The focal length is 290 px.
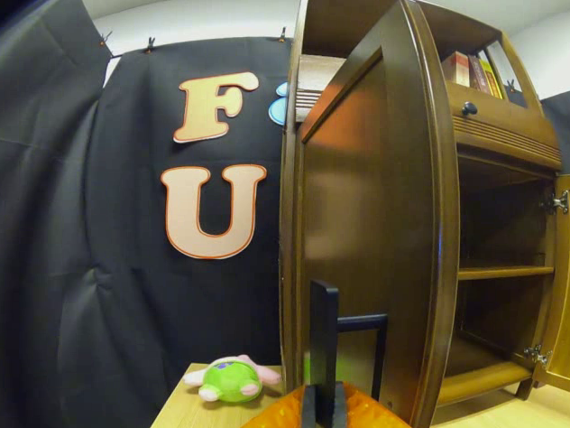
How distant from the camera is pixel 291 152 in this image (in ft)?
1.266

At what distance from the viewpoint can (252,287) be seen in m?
0.832

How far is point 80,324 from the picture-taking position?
615 millimetres

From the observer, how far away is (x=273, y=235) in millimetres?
841

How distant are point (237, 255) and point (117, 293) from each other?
1.375ft

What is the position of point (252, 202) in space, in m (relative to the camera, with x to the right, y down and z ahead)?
(-0.094, -0.039, 0.837)

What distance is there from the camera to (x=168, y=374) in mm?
812

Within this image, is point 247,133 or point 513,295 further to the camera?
point 247,133

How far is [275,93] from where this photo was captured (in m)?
0.912

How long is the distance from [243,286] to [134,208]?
1.509 feet

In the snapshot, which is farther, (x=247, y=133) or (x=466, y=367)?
(x=247, y=133)

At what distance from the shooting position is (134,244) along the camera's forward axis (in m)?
0.844

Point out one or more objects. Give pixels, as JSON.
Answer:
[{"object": "door handle", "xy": [350, 333]}]

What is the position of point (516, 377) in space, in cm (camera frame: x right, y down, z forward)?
(50.2, 38.9, 37.5)

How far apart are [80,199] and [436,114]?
929 mm

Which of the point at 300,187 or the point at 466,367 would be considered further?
the point at 466,367

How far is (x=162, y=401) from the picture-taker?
763mm

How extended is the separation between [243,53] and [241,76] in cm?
15.8
